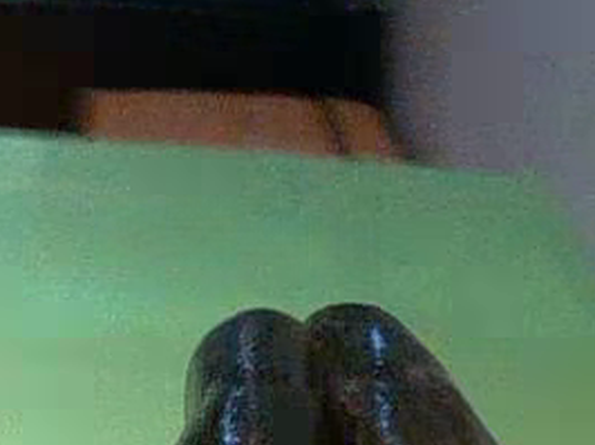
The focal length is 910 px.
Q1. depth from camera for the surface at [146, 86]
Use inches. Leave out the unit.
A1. 37.6

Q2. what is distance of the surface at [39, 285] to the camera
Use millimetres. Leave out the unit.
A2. 491

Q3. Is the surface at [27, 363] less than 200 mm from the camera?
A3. no

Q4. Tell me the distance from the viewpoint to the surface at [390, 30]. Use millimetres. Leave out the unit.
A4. 966

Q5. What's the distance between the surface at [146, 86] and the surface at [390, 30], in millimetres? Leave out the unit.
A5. 260

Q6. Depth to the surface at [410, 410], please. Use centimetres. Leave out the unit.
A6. 7.4

